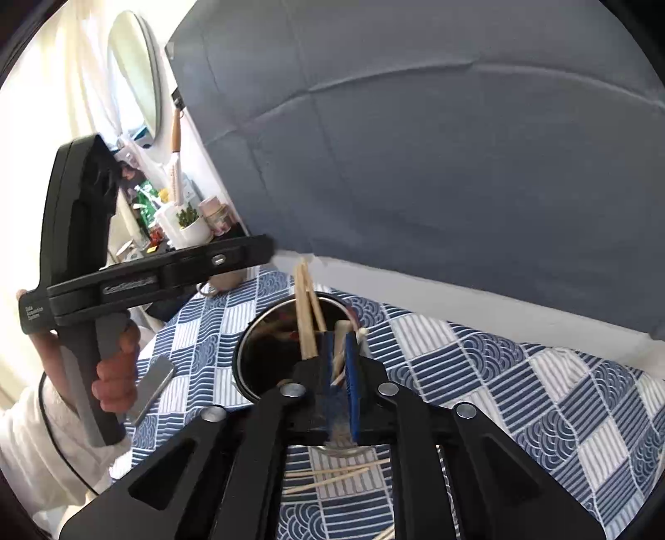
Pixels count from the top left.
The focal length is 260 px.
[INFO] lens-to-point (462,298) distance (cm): 35.3
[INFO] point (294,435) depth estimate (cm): 6.7
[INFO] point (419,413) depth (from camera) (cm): 6.6
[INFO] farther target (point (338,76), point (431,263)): point (431,263)
